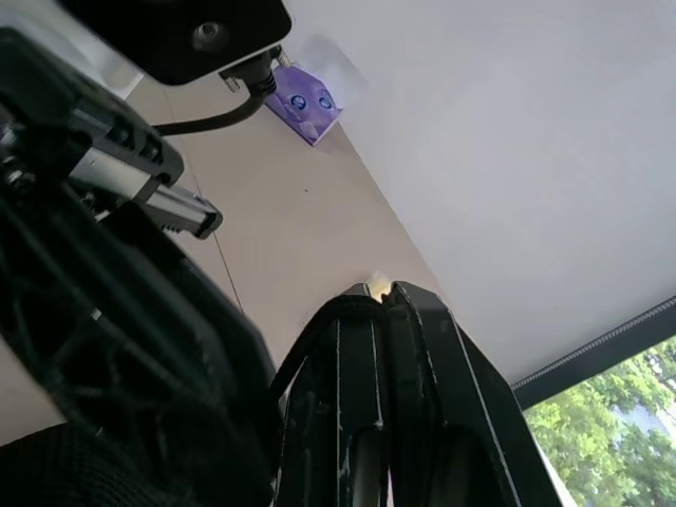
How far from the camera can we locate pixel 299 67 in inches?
23.48

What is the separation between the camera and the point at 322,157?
604 mm

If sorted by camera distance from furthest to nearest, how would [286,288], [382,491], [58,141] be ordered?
[286,288], [58,141], [382,491]

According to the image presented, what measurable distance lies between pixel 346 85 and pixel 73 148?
574mm

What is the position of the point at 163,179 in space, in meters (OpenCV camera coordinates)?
(-0.046, -0.021, 0.113)

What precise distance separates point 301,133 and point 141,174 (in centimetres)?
51.4

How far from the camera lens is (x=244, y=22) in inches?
3.59

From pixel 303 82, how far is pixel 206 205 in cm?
50.0

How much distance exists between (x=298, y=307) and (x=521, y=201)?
21.23 inches

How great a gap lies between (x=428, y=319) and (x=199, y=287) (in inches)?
1.80

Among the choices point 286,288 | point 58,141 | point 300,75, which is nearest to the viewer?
point 58,141

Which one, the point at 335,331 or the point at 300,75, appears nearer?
the point at 335,331

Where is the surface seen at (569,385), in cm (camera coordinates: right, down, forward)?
(41.4, 22.9, 71.4)

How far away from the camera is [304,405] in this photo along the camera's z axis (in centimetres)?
6.1

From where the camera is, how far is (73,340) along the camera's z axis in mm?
70

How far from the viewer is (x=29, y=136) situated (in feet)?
0.27

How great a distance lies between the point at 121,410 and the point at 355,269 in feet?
1.32

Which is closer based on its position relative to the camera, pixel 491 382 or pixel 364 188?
pixel 491 382

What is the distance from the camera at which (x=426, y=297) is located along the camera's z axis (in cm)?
7.9

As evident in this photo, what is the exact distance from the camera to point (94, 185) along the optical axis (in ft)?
0.31

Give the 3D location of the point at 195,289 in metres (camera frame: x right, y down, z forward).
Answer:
(-0.027, 0.007, 0.083)

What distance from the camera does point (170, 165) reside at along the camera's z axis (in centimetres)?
11.3
